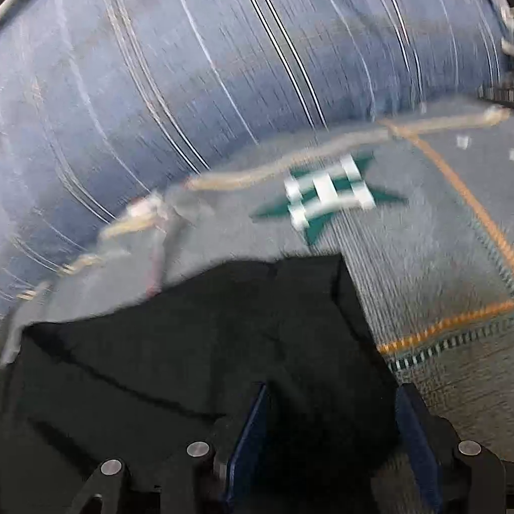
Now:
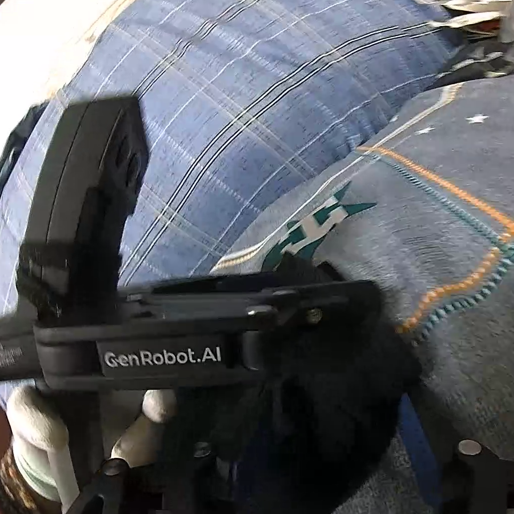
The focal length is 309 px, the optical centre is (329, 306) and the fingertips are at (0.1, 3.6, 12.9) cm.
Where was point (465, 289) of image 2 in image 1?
[475, 324]
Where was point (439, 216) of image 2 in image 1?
[466, 241]
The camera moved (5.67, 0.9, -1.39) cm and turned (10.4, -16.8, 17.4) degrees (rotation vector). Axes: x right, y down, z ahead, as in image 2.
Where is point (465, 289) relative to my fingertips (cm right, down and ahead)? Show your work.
Same point in image 1: (475, 324)
Lens distortion: large, but it mostly cancels out here
Without the rotation = (475, 324) rotated by (-10.4, 16.8, -17.4) degrees = (618, 319)
Parallax in x = 618 - 465 = 153 px
Pixels from centre = 618 - 329 = 289 px
Depth = (focal length * move right - pixels from centre * move ahead) / parallax = (309 * 5.67 - 289 * (-1.39)) / 153 = (1752.03 - (-401.71)) / 153 = 2153.74 / 153 = 14.1 cm
Right of the camera ~ 6.7 cm
Down from the camera ~ -0.9 cm
From the fingertips = (right, down, depth) - fingertips = (6.7, -0.9, 14.1) - (0.1, 3.6, 12.9) = (6.6, -4.5, 1.2) cm
Between the fingers? no
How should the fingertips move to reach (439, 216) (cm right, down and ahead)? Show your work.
Same point in image 1: (466, 241)
Lens distortion: large, but it mostly cancels out here
Without the rotation = (466, 241) rotated by (-10.4, 16.8, -17.4) degrees = (562, 233)
Parallax in x = 562 - 439 = 123 px
Pixels from centre = 562 - 329 = 233 px
Depth = (focal length * move right - pixels from centre * move ahead) / parallax = (309 * 5.67 - 233 * (-1.39)) / 123 = (1752.03 - (-323.87)) / 123 = 2075.9 / 123 = 16.9 cm
Right of the camera ~ 6.5 cm
Down from the camera ~ -5.3 cm
From the fingertips = (right, down, depth) - fingertips = (6.5, -5.3, 16.9) - (0.1, 3.6, 12.9) = (6.4, -8.9, 4.0) cm
Between the fingers? no
